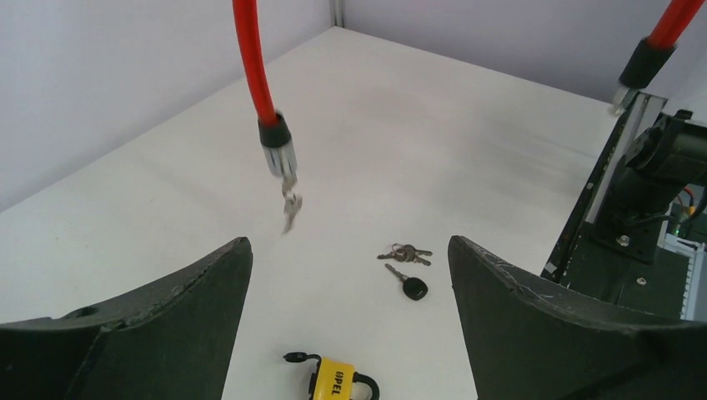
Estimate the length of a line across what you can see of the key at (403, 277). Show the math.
Real size: about 5.8 cm
Edge pixels: (390, 264), (423, 297)
Apparent size = sqrt((423 - 390)^2 + (297 - 264)^2) = 47 px
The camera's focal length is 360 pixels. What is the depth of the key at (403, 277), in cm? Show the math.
Distance from the camera = focal length * real size / apparent size = 360 * 5.8 / 47 = 44.4 cm
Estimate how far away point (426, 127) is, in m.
0.64
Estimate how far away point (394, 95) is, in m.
0.72
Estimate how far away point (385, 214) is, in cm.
51.3
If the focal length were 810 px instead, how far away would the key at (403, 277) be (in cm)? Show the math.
Distance from the camera = focal length * real size / apparent size = 810 * 5.8 / 47 = 100.0 cm
